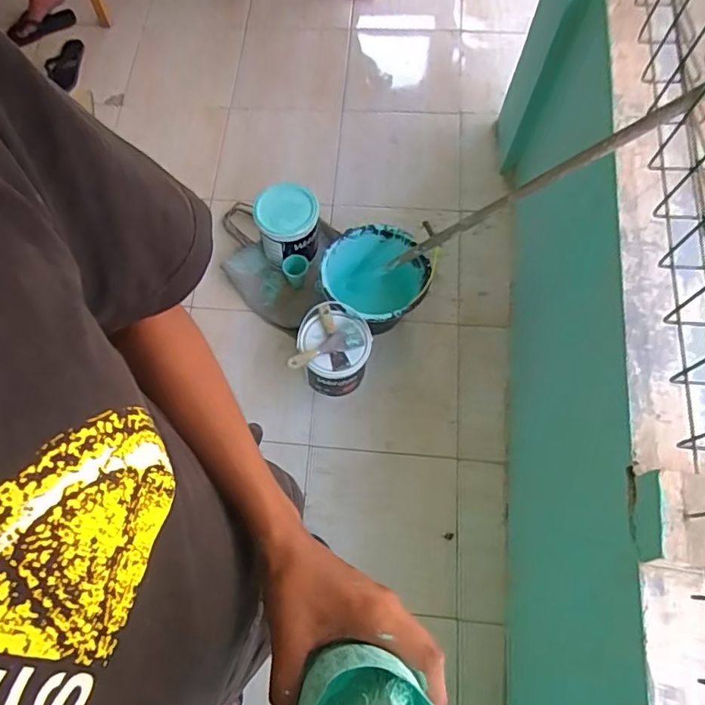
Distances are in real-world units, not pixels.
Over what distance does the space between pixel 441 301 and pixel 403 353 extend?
195 mm

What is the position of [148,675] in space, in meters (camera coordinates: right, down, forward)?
(-0.111, 0.176, 0.269)

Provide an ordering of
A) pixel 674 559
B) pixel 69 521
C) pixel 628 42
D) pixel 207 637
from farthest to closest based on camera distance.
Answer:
1. pixel 628 42
2. pixel 674 559
3. pixel 207 637
4. pixel 69 521

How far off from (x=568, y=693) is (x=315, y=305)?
107.9 centimetres

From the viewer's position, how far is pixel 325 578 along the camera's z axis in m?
0.359

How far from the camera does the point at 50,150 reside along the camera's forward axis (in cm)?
26.3

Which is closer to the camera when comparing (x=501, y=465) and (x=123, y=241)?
(x=123, y=241)

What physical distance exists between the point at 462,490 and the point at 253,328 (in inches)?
29.11

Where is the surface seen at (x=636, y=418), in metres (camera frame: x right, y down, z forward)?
(0.425, 0.104, 0.858)

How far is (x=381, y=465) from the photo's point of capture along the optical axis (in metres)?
1.425

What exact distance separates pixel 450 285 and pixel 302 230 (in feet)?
1.522

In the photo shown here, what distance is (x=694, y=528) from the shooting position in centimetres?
74.3

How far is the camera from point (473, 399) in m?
1.503

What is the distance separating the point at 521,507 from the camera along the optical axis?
1.426 meters

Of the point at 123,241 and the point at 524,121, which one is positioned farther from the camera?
the point at 524,121

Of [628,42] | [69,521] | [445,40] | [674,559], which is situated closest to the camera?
[69,521]

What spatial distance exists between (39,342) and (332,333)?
3.795 feet

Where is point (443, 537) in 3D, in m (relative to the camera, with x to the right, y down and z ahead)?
(0.225, 0.474, 1.361)

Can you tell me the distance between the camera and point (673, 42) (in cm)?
111.2

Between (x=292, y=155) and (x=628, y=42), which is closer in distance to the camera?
(x=628, y=42)

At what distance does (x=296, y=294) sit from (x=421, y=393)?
478 mm

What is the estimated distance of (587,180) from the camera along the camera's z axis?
1582 millimetres

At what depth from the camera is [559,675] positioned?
1238mm
